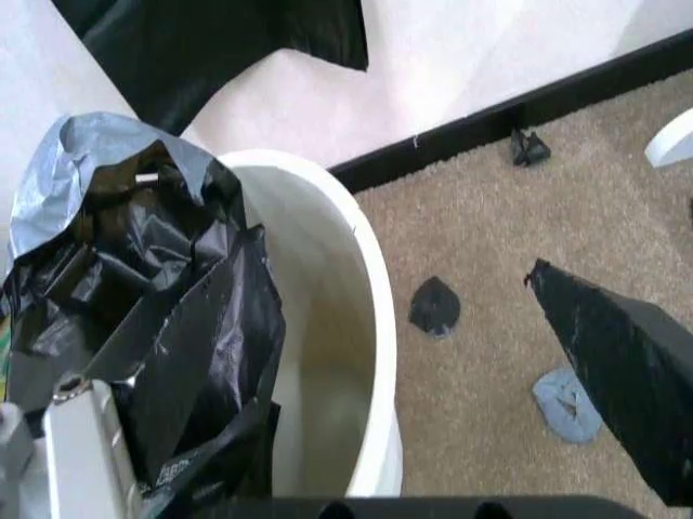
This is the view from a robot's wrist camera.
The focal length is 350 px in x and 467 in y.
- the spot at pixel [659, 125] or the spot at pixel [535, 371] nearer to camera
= spot at pixel [535, 371]
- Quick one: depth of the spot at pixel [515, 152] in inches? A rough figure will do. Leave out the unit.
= 21
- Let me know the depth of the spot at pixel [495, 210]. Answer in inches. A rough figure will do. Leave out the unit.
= 20
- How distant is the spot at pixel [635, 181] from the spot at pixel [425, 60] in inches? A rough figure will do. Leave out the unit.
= 12
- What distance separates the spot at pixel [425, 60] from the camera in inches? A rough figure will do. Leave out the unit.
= 18
